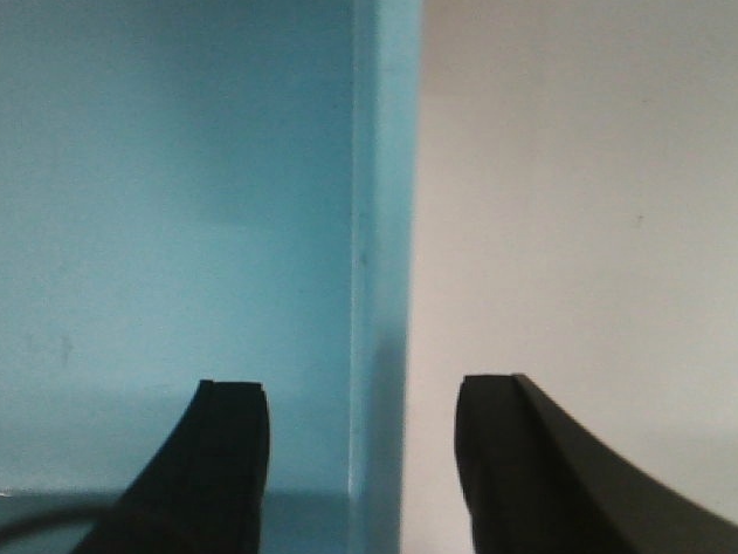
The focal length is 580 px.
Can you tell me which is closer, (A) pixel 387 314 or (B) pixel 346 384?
(A) pixel 387 314

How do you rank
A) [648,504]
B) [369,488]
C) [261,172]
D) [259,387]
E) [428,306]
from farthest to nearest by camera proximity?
[428,306]
[261,172]
[369,488]
[259,387]
[648,504]

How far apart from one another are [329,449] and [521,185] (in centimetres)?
12.0

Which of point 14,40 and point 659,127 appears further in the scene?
point 659,127

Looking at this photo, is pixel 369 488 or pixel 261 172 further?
pixel 261 172

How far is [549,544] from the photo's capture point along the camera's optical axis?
74 millimetres

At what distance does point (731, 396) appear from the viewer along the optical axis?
201 mm

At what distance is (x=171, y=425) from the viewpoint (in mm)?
180

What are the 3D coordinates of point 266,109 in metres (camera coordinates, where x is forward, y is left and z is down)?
(0.181, 0.033, -0.053)

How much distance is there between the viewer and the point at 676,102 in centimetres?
17.8

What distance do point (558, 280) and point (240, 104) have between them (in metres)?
0.117

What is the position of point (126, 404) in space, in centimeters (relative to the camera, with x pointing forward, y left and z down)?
(17.8, 7.4, 3.9)

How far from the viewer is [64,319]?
170 mm

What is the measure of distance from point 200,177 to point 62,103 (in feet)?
0.132

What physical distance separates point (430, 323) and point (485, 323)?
0.019 meters

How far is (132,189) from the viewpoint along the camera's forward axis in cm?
16.0

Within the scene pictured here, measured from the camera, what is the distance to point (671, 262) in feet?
0.626

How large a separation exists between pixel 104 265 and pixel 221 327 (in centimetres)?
3.7

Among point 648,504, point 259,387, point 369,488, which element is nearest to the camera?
point 648,504

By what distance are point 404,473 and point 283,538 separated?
5.8cm

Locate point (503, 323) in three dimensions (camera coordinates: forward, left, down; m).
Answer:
(0.201, -0.046, 0.016)

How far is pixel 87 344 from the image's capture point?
17.2 centimetres

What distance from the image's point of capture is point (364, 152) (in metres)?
0.179
